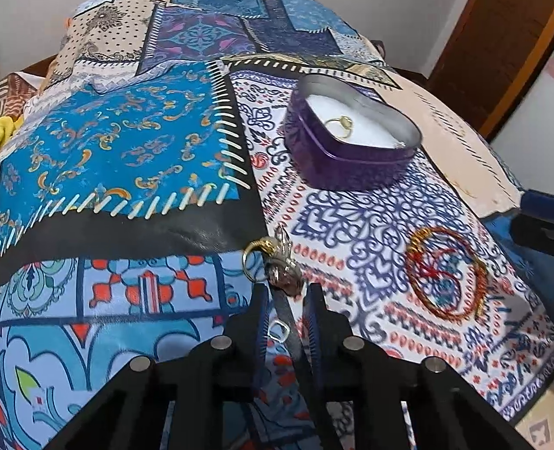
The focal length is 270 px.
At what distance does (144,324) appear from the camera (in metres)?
0.096

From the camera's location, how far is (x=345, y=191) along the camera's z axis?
16.1 cm

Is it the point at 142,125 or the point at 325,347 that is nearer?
the point at 325,347

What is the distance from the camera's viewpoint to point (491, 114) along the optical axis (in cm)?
83.3

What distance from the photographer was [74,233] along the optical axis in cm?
10.6

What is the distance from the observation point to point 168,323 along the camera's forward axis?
100mm

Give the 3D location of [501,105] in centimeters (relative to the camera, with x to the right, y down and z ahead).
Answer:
(97.0, -52.9, 76.9)

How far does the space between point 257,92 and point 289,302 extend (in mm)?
172

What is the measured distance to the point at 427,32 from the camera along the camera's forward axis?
1.388 m

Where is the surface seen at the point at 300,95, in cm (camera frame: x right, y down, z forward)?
(1.4, -8.2, 15.6)

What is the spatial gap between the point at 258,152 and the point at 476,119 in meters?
1.939

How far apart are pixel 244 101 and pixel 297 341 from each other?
0.172 metres

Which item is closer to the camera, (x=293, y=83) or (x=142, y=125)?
(x=142, y=125)

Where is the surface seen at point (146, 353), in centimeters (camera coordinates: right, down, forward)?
(-5.3, 5.2, 9.0)

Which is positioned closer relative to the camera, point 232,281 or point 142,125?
point 232,281

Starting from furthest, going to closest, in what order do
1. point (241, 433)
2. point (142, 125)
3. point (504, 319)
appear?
1. point (142, 125)
2. point (504, 319)
3. point (241, 433)

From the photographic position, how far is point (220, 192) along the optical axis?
0.146 meters

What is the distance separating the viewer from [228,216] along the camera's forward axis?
0.140 m

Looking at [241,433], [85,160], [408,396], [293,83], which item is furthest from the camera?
[293,83]

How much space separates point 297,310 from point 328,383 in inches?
2.48

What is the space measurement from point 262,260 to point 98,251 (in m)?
0.084

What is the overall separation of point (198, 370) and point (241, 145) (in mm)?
138

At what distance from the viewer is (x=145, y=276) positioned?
0.108 metres
